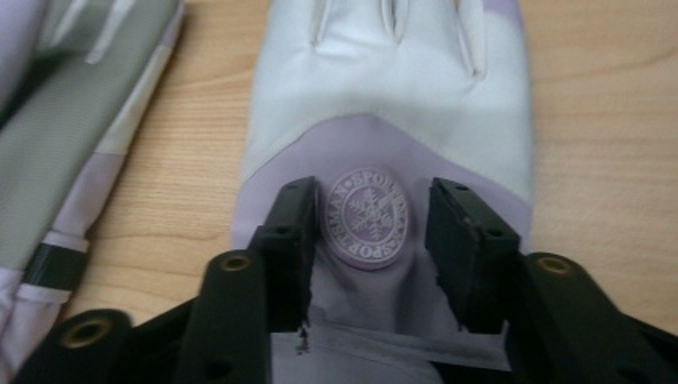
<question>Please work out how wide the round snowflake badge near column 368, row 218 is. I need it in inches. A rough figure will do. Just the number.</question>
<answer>1</answer>
